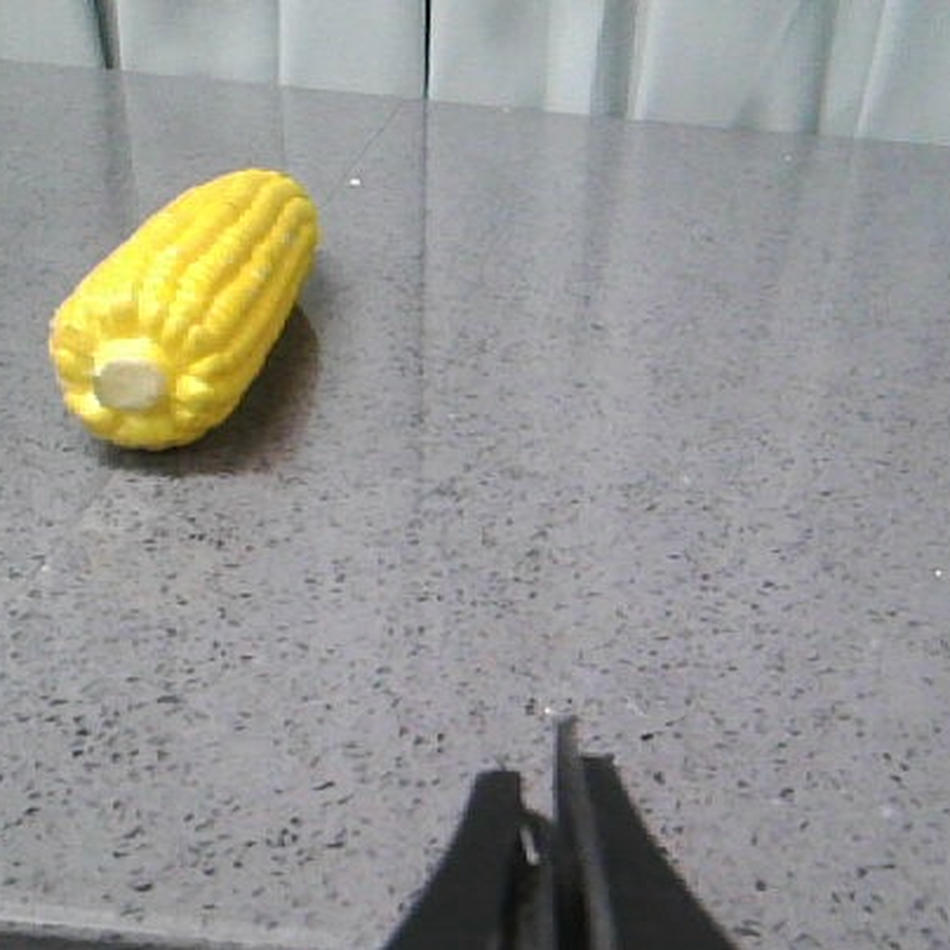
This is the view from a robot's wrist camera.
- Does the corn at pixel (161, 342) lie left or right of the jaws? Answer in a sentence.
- Relative to the end effector, the corn at pixel (161, 342) falls on the left.
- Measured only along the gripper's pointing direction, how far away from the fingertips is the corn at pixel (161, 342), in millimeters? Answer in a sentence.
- The along-axis distance from the fingertips to the corn at pixel (161, 342) works out to 183 mm.
